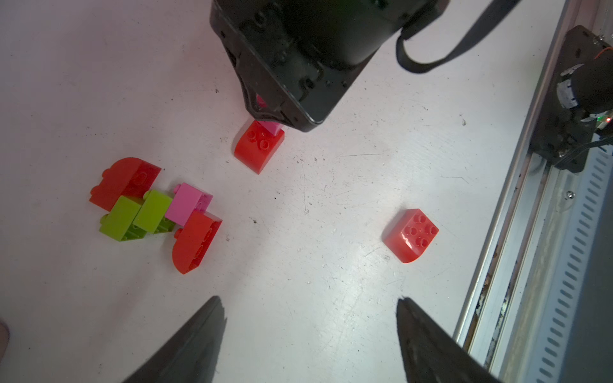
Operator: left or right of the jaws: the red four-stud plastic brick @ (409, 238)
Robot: Going by the photo, right.
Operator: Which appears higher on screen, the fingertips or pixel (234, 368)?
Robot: In the 2D image, the fingertips appear higher than pixel (234, 368).
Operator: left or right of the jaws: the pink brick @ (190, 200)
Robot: Going by the photo, left.
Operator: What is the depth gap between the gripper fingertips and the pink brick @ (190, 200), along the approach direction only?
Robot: The pink brick @ (190, 200) is 10.1 centimeters ahead.
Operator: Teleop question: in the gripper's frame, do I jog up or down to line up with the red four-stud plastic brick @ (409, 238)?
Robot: It's down in the gripper's frame.
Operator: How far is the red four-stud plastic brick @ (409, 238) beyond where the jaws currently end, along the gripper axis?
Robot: Close to 11.4 centimeters.
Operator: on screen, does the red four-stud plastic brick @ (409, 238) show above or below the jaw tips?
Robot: The red four-stud plastic brick @ (409, 238) appears above the jaw tips in the photo.
